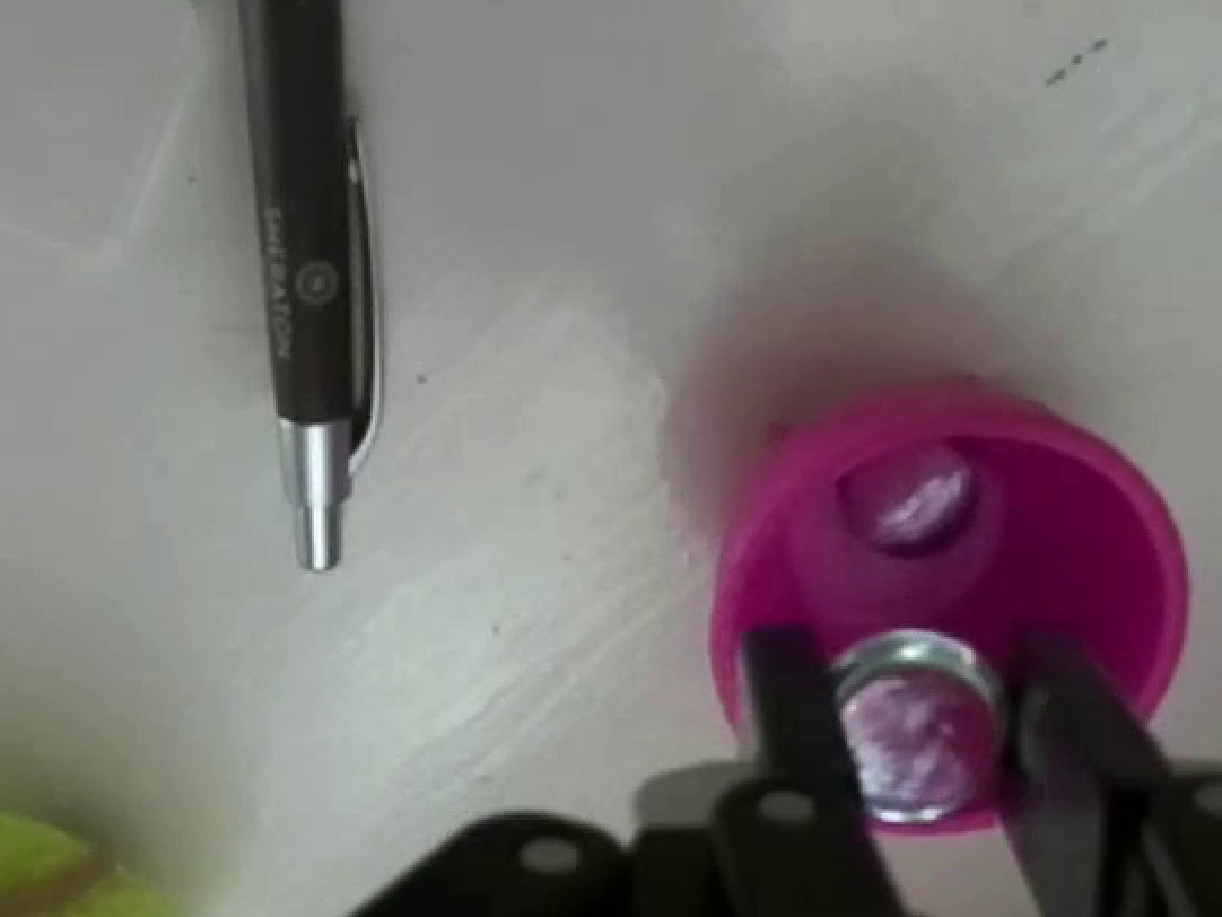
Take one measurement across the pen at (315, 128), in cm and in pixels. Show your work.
Physical size ≈ 1.3 cm
Edge pixels: (246, 135), (356, 125)
Size in pixels = √((356 − 246)² + (135 − 125)²) = 110 px
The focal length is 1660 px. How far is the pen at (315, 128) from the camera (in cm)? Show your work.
Depth = focal length × physical size ÷ size in pixels = 1660 × 1.3 ÷ 110 = 19.6 cm
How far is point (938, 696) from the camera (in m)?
0.181
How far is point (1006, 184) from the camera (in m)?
0.212
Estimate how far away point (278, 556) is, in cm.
22.7
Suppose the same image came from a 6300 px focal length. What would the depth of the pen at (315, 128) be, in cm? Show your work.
Depth = focal length × physical size ÷ size in pixels = 6300 × 1.3 ÷ 110 = 74.5 cm
